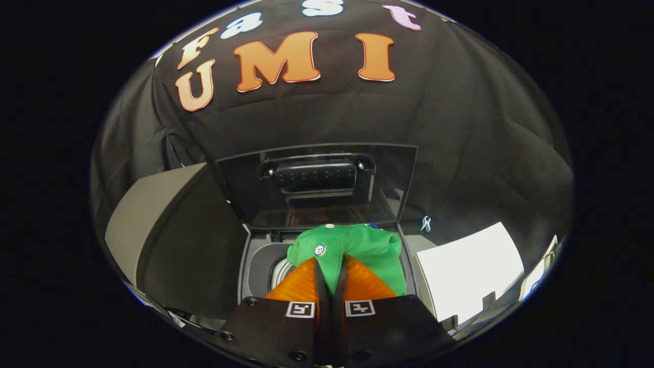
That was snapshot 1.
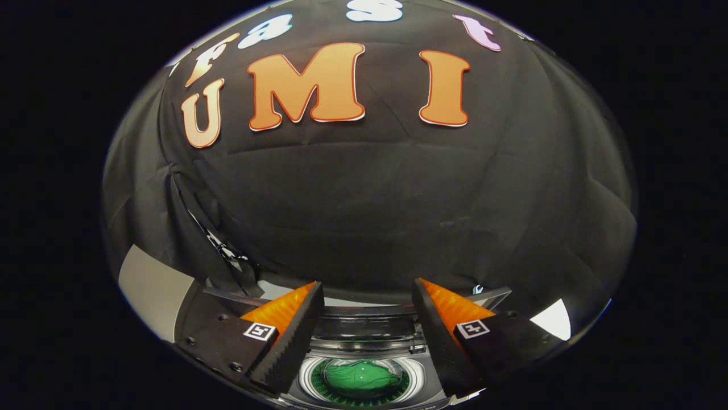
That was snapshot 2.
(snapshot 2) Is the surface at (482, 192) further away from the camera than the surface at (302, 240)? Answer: No.
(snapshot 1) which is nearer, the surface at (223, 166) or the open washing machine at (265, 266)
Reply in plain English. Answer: The closer one is the surface at (223, 166).
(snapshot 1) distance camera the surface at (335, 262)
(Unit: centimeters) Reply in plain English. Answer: Its depth is about 12.0 cm.
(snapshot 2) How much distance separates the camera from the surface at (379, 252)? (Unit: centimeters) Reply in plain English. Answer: The camera is 81.1 cm from the surface at (379, 252).
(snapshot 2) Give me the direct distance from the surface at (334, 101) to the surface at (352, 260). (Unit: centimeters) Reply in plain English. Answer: They're about 77.1 cm apart.
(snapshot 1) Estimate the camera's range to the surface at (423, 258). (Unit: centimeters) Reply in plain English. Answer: It's roughly 44.9 cm from the lens.
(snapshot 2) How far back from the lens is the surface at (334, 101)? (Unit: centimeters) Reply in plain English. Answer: 46.6 cm or so.
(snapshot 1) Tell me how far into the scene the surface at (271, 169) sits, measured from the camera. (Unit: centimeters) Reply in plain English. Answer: Estimated at 28.7 cm.
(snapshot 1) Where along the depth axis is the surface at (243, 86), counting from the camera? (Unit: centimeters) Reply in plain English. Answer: The surface at (243, 86) sits about 54.0 cm away.
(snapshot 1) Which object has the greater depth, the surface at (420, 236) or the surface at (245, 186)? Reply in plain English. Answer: The surface at (420, 236) is further away.
